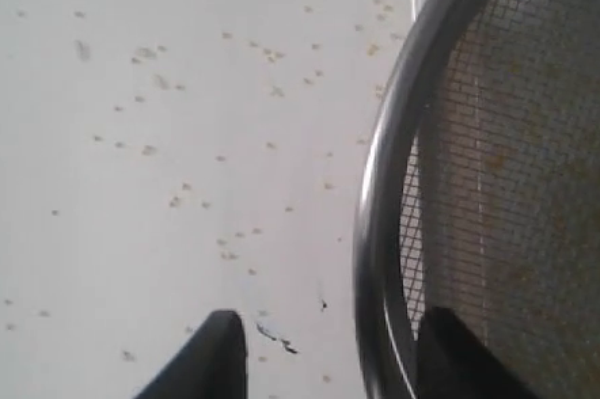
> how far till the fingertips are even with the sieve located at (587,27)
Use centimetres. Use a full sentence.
In the pointing direction, the distance still to close between the jaws and the sieve located at (587,27) is 8.1 cm.
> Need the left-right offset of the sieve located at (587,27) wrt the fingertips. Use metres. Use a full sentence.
Measured left/right from the fingertips, the sieve located at (587,27) sits 0.069 m right.
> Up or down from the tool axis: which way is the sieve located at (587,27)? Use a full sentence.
In the gripper's frame, pointing straight at the sieve located at (587,27) requires the gripper to move up.
